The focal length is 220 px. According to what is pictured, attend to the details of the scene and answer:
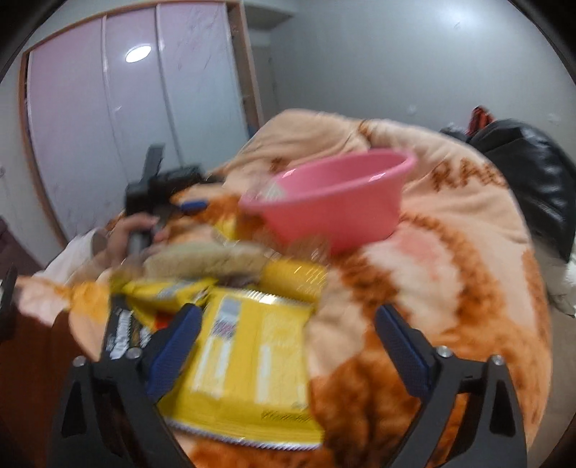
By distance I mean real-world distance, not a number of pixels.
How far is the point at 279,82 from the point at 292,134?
123.67 inches

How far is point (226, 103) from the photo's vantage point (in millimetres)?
1931

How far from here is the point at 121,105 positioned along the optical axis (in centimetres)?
119.6

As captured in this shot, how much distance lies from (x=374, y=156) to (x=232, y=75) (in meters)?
2.285

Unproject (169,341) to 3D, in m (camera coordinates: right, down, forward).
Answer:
(-0.048, 0.039, 0.075)

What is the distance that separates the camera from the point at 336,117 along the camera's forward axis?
61.6 cm

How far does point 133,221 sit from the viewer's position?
26.0 cm

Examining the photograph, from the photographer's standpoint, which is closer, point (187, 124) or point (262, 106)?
point (187, 124)

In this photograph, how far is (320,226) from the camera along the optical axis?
0.282m

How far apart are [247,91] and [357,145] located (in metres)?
2.115

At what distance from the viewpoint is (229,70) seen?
5.742 feet

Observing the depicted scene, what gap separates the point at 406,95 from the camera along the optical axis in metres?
1.820

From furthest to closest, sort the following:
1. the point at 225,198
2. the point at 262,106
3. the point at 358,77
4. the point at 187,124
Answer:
1. the point at 262,106
2. the point at 358,77
3. the point at 187,124
4. the point at 225,198

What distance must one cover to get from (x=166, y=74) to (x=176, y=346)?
229.3 centimetres

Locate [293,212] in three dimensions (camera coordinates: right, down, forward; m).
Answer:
(0.008, -0.041, 0.271)

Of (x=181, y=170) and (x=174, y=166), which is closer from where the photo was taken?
(x=181, y=170)

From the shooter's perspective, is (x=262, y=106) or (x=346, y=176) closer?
(x=346, y=176)

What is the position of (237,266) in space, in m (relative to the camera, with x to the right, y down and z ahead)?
(-0.043, 0.019, 0.190)

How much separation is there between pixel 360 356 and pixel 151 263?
18.3 cm

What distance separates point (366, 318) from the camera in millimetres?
160

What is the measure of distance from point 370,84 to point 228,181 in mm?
2618

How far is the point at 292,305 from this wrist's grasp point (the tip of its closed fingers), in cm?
6.2

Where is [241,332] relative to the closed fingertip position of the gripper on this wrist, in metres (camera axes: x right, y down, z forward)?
(-0.033, 0.025, 0.016)

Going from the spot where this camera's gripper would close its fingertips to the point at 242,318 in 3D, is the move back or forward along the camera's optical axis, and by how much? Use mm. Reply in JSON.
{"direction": "forward", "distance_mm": 28}

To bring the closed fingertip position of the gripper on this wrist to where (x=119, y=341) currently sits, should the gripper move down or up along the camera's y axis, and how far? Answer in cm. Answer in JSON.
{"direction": "down", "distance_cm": 3.1}

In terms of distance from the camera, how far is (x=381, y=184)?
244mm

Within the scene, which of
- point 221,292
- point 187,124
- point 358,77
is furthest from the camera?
point 358,77
